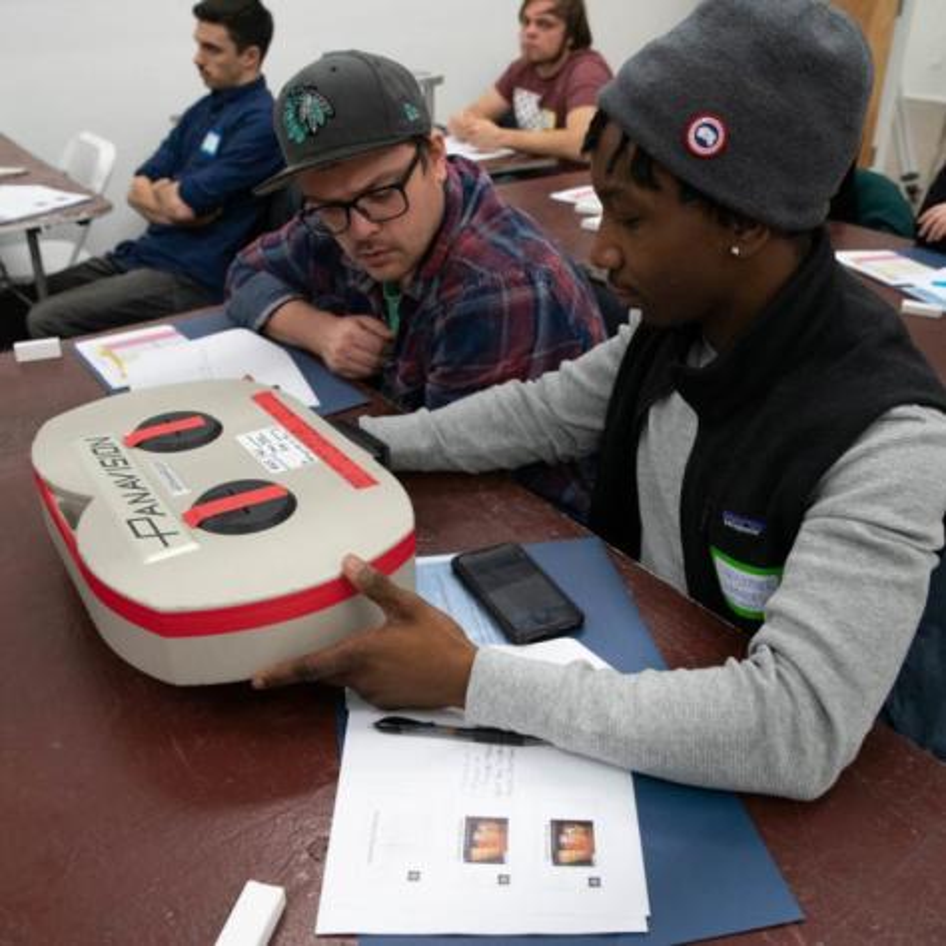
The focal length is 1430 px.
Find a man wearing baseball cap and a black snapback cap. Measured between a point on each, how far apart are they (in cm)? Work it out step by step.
Man wearing baseball cap: pixel (404, 250), depth ~ 176.9 cm
Black snapback cap: pixel (346, 112), depth ~ 164.6 cm
Offset across the image ~ 15.2 cm
Depth offset = 176.9 - 164.6 = 12.3 cm
Total distance = sqrt(offset across the image**2 + depth offset**2) = sqrt(15.2**2 + 12.3**2) = 19.6 cm
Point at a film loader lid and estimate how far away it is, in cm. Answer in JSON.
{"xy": [216, 525], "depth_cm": 132.5}
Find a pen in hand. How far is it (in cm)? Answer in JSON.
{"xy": [454, 731], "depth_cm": 128.6}
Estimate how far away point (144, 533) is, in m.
1.319
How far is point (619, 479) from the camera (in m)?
1.613
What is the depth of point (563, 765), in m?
1.256
